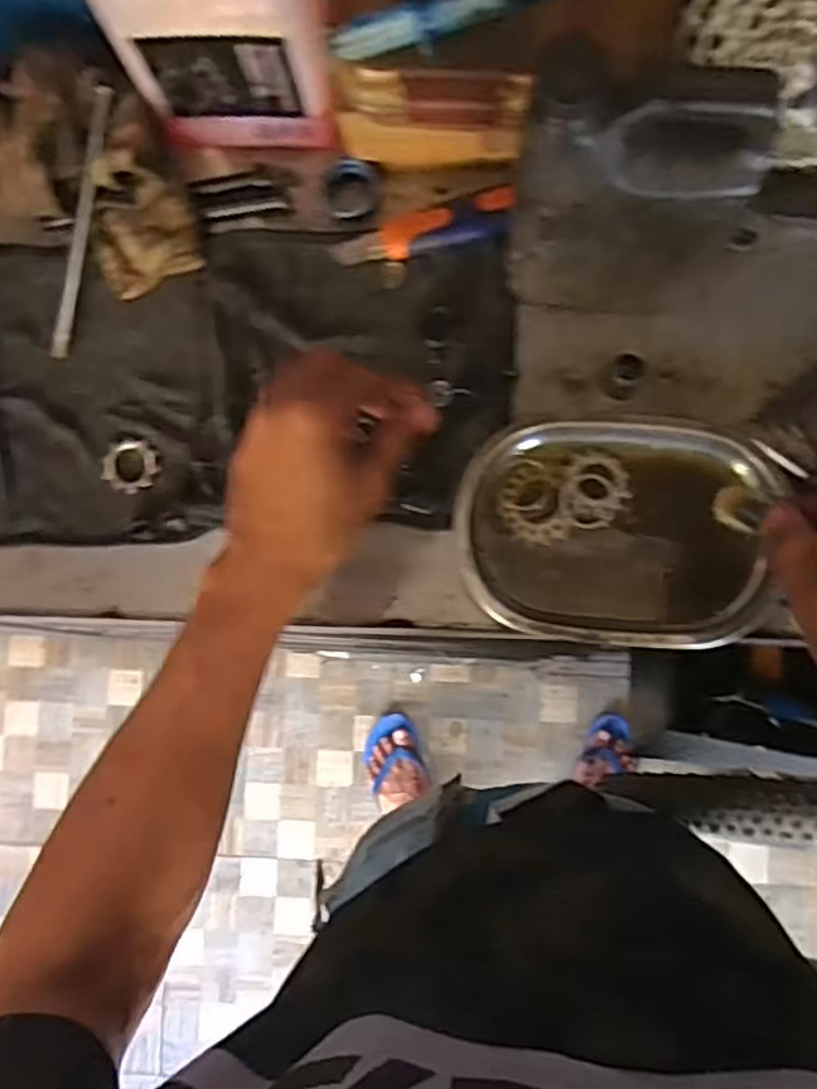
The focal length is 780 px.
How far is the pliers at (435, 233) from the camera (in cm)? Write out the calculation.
Edge pixels: (339, 262), (515, 190)
Actual span across the view ≈ 13.3 cm
Span in pixels = sqrt((515 - 339)^2 + (262 - 190)^2) = 190 px
Depth = focal length * actual span / span in pixels = 780 * 13.3 / 190 = 54.6 cm
